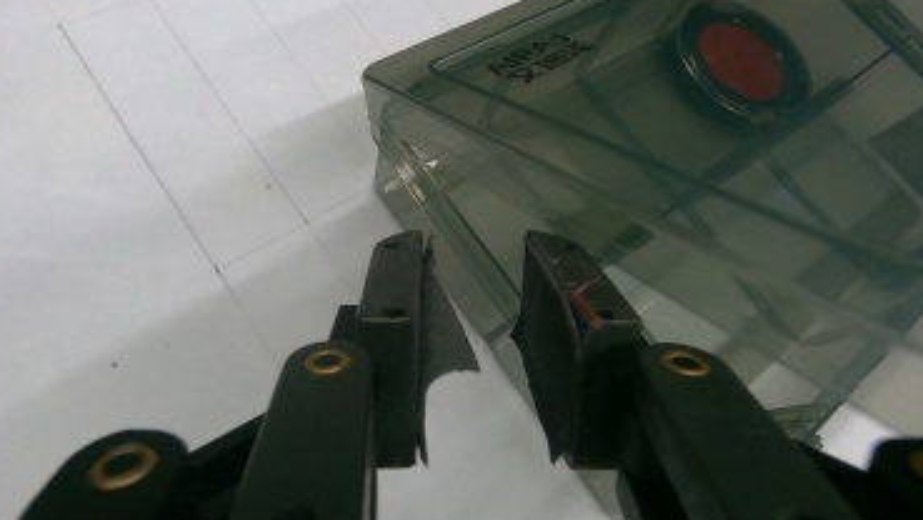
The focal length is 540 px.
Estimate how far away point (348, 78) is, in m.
0.19
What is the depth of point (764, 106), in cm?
20.6
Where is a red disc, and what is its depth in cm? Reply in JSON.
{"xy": [739, 56], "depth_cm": 21.4}
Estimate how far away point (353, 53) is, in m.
0.20
